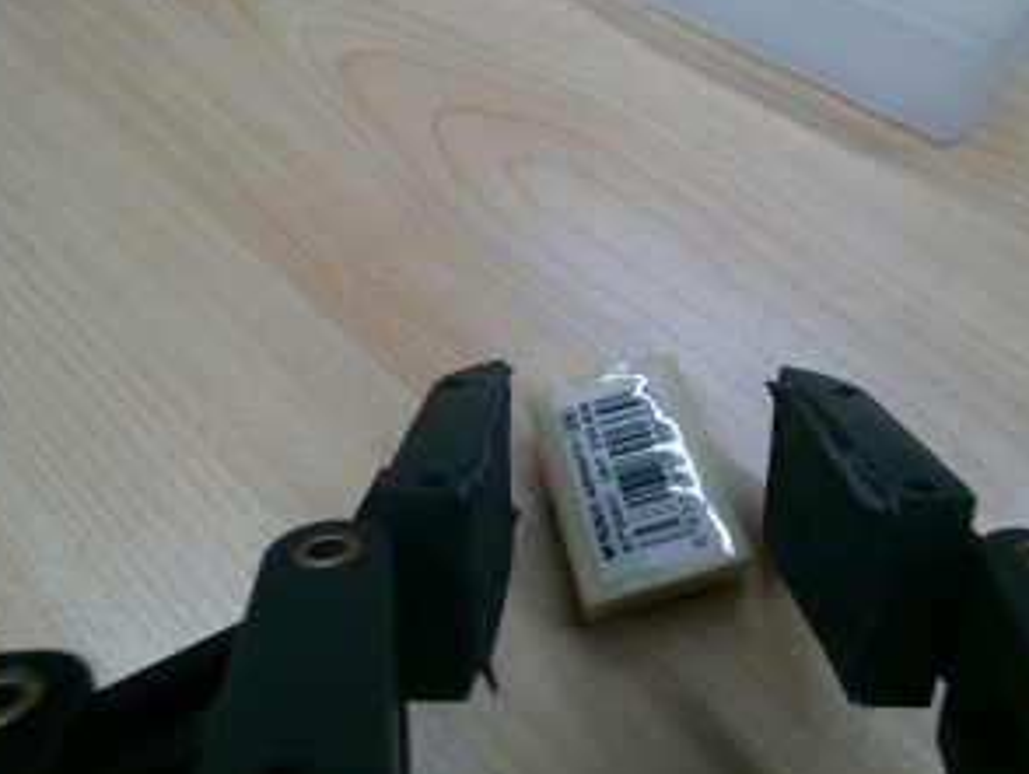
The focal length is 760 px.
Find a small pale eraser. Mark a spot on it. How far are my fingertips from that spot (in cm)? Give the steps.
Where the fingertips would meet: at (639, 446), depth ≈ 11.2 cm
Small pale eraser: at (649, 530), depth ≈ 10.3 cm
Forward = object depth − fingertip depth = 10.3 − 11.2 = -0.9 cm
Right of the fingertips ≈ 0.1 cm
Down from the fingertips ≈ 1.1 cm
Total distance = √(forward² + right² + down²) = √((-0.9)² + 0.1² + 1.1²) = 1.4 cm
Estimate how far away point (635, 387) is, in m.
0.113
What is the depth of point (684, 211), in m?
0.138
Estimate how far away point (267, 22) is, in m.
0.173
